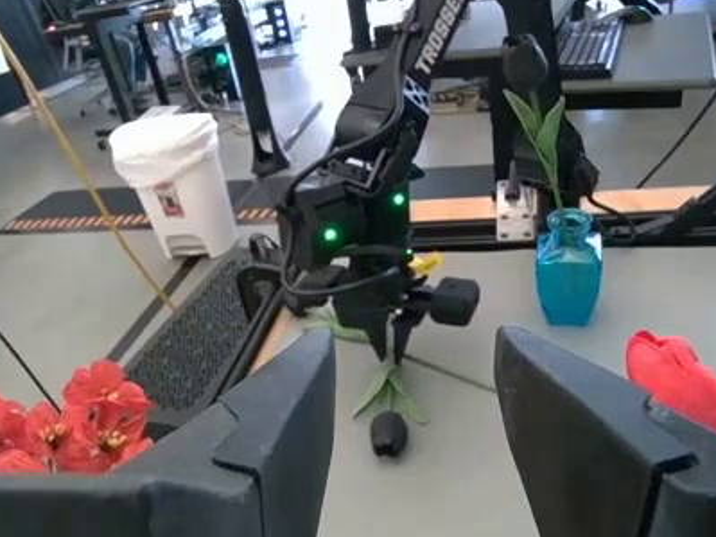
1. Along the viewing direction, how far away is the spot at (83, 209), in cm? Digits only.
335.9
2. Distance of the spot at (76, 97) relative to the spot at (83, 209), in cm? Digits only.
229.3
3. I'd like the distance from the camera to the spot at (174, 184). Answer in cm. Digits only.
243.9
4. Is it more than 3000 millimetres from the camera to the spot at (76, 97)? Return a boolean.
true
